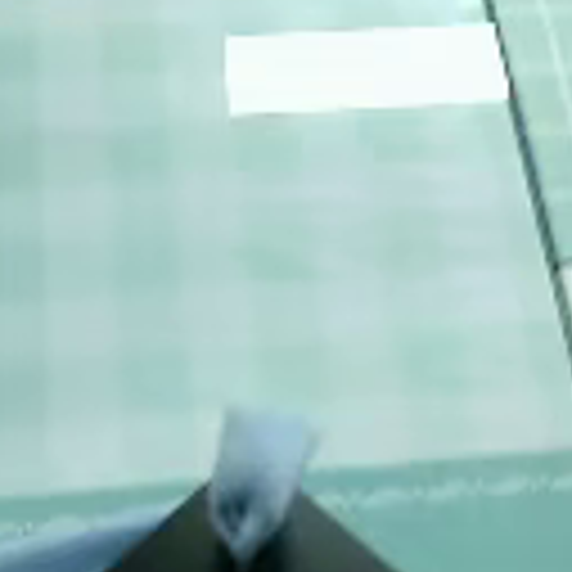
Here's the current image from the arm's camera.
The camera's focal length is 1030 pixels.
Kindly provide the distance between the spot at (560, 439) and the spot at (398, 443).
A. 9 centimeters
B. 75 centimeters
C. 37 centimeters
D. 19 centimeters
-> A.
camera to the spot at (398, 443) distance pls
A. 17 centimeters
B. 106 centimeters
C. 32 centimeters
D. 58 centimeters
-> D.
How far from the spot at (493, 407) is the spot at (164, 173)?
A. 43 centimeters
B. 8 centimeters
C. 14 centimeters
D. 24 centimeters
-> D.
Tell me if the spot at (493, 407) is beyond 100 centimeters from the camera.
A. No
B. Yes
-> A.
Estimate the real-world distance between the spot at (240, 24) and the spot at (101, 33).
A. 4 centimeters
B. 2 centimeters
C. 9 centimeters
D. 1 centimeter
-> C.
How far is the spot at (560, 439) from where the picture was taken?
A. 40 centimeters
B. 127 centimeters
C. 59 centimeters
D. 87 centimeters
-> C.
What distance is the spot at (101, 33) from the camera at?
A. 67 centimeters
B. 25 centimeters
C. 41 centimeters
D. 16 centimeters
-> A.
